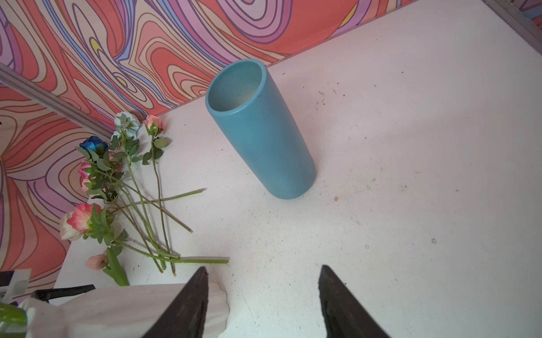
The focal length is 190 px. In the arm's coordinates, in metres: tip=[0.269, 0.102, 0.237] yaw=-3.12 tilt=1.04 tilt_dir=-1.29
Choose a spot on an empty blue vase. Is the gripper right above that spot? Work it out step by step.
Empty blue vase: pixel (261, 131)
Spot straight below the gripper: (324, 283)
Gap right in the image ~ -0.021 m
Gap up in the image ~ 0.128 m
Image right, in the arm's axes = (cos(yaw), sin(yaw)) = (cos(-3.12), sin(-3.12)) = (-1.000, -0.022)
Image up, in the arm's axes = (-sin(yaw), cos(yaw)) = (0.022, -1.000)
Move = gap right * image right + gap up * image up = -0.021 * (-1.000, -0.022) + 0.128 * (0.022, -1.000) = (0.024, -0.128) m
Goal = tip + move = (0.269, 0.102) + (0.024, -0.128) = (0.293, -0.026) m
Distance to move = sqrt(0.024**2 + (-0.128)**2) = 0.130 m
Lined up (within 0.02 m)? 0.130 >= 0.02, so no
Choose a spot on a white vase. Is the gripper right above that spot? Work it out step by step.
White vase: pixel (117, 310)
Spot straight below the gripper: (324, 283)
Gap right in the image ~ -0.176 m
Gap up in the image ~ -0.024 m
Image right, in the arm's axes = (cos(yaw), sin(yaw)) = (cos(-3.12), sin(-3.12)) = (-1.000, -0.022)
Image up, in the arm's axes = (-sin(yaw), cos(yaw)) = (0.022, -1.000)
Move = gap right * image right + gap up * image up = -0.176 * (-1.000, -0.022) + (-0.024) * (0.022, -1.000) = (0.175, 0.028) m
Goal = tip + move = (0.269, 0.102) + (0.175, 0.028) = (0.444, 0.130) m
Distance to move = sqrt(0.175**2 + 0.028**2) = 0.177 m
Lined up (within 0.02 m)? 0.177 >= 0.02, so no
